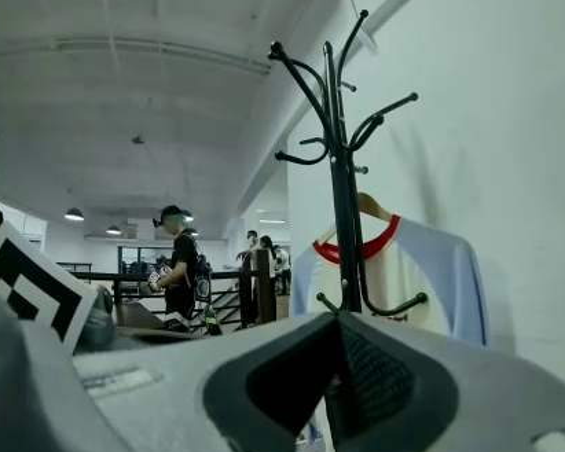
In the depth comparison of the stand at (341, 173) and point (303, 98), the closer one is the stand at (341, 173).
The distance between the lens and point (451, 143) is 41 cm.
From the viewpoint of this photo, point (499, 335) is 29 cm away.
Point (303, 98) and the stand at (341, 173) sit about 120 cm from each other.
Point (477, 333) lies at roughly 24 cm from the camera.
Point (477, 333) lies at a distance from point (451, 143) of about 48 cm.
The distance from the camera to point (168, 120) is 351 cm.
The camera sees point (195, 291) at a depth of 180 cm.
